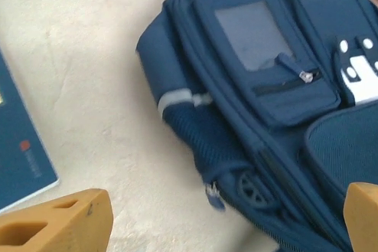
Q1. What's the sideways correction so the jaws line up with the navy book located at <6, 138>, in cm?
A1. left: 17.1

Q2. gripper pushed 20 centimeters where it points... still short of the navy book located at <6, 138>? Write 1 for yes and 0 for no.
A2. 0

